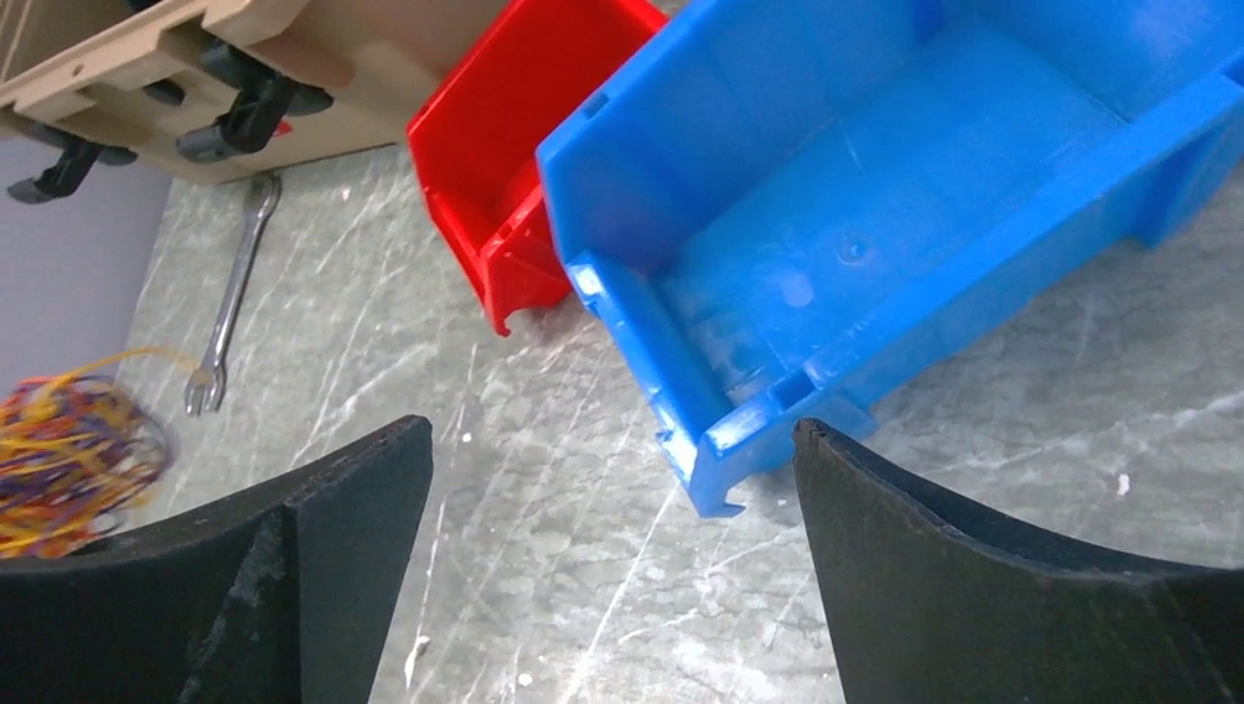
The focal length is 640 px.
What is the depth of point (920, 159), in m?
0.293
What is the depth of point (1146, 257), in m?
0.245
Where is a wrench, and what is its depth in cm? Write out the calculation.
Pixel: (204, 387)
Edge pixels: (197, 414), (272, 175)
Span in the image = √((272 - 197)² + (414 - 175)²) = 250 px
Real span ≈ 22.6 cm
Depth = focal length · real span / span in the image = 640 · 22.6 / 250 = 57.9 cm
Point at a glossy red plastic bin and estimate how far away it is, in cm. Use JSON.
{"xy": [555, 44], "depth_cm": 36.9}
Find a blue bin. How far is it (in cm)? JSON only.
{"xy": [844, 167], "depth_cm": 31.0}
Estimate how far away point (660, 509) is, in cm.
32.3
